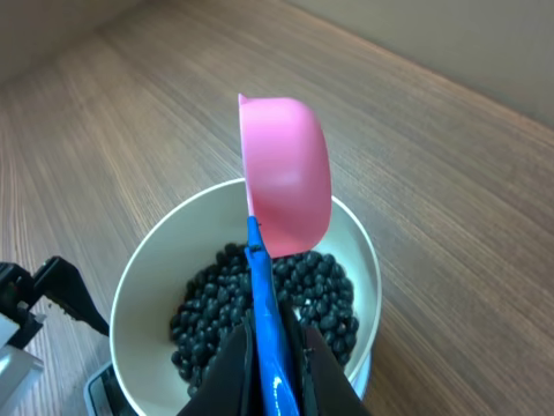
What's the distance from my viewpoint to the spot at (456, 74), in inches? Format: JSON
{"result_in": 16.2}
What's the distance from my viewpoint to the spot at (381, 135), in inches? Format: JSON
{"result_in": 15.6}
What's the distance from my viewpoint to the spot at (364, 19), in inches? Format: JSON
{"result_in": 19.1}
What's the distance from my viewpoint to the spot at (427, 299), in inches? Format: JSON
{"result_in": 11.4}
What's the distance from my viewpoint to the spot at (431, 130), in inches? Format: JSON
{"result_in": 15.1}
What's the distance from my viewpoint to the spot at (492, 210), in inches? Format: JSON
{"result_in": 12.4}
